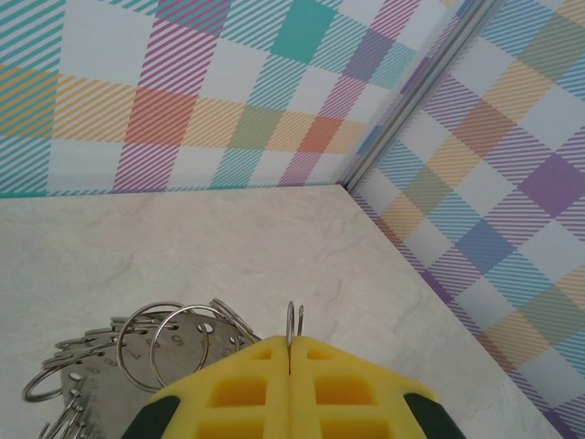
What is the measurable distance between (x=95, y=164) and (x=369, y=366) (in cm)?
52.9

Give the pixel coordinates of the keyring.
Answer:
[101,370]

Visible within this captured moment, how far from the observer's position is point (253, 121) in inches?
24.29

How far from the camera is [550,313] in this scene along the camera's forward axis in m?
0.68

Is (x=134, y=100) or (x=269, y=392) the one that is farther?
(x=134, y=100)

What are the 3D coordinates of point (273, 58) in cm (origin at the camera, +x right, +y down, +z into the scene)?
(-2.1, -24.6, 54.4)

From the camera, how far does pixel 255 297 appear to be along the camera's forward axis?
1.713 feet

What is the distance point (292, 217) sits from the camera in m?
0.72

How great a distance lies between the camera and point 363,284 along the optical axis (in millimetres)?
666

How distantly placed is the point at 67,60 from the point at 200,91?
171mm

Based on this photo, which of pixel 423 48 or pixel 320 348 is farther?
pixel 423 48

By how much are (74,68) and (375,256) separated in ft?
1.99

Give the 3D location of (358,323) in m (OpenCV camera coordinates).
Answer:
(0.117, 0.168, 0.586)

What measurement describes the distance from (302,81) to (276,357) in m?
0.60

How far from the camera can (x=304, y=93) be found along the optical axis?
638 millimetres

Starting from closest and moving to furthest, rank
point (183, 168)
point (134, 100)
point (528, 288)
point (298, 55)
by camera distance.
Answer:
1. point (134, 100)
2. point (298, 55)
3. point (183, 168)
4. point (528, 288)

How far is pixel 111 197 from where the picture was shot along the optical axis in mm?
529

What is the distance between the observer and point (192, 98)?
1.690 ft
